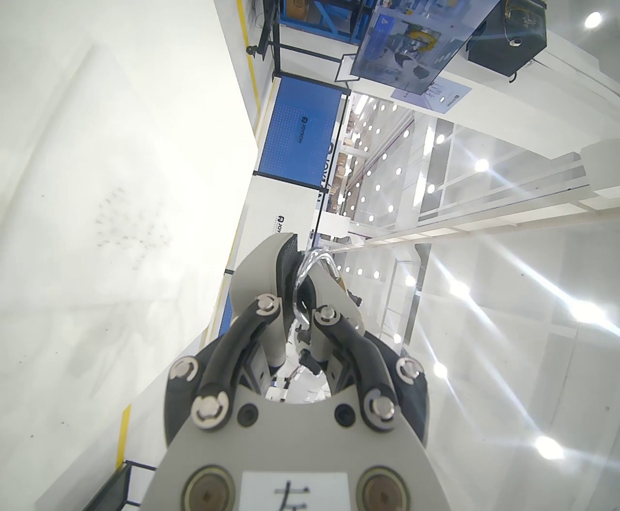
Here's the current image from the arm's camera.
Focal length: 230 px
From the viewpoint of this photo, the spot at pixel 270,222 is 133.3 in away.
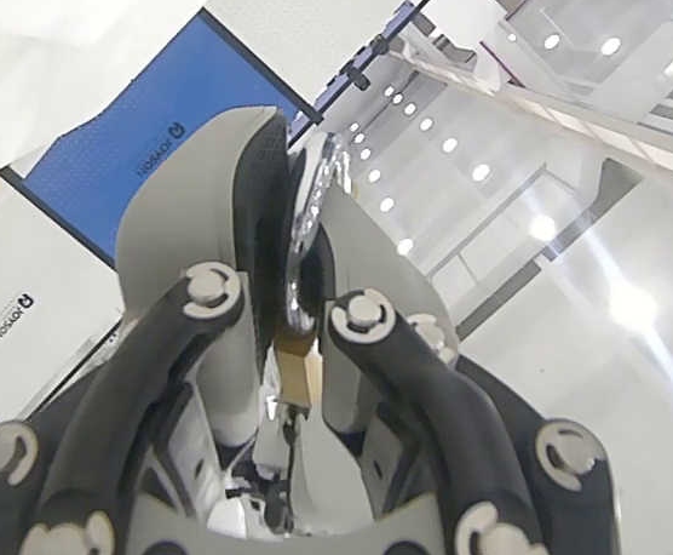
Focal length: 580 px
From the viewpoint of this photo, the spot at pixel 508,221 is 318.2 in away.
